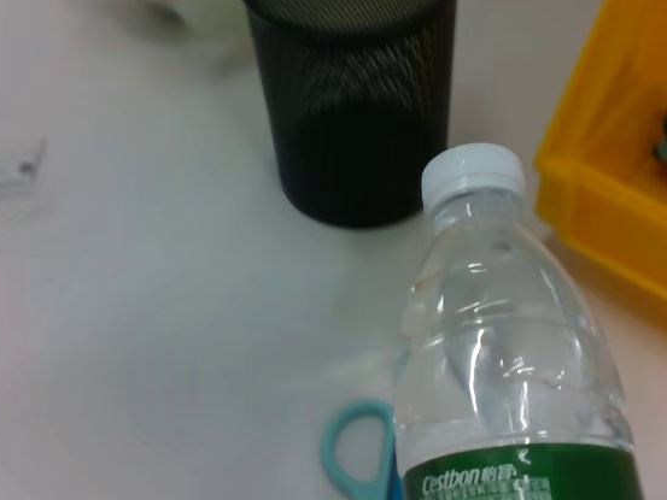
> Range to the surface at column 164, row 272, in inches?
About 12.5 inches.
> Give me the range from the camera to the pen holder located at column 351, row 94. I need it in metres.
It's 0.264 metres away.
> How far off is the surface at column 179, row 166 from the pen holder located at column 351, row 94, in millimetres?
About 124 millimetres apart.
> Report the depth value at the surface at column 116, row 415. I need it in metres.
About 0.276 metres from the camera.
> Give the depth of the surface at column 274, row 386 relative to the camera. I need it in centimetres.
27.9 centimetres from the camera.
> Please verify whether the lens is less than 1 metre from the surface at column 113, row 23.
Yes
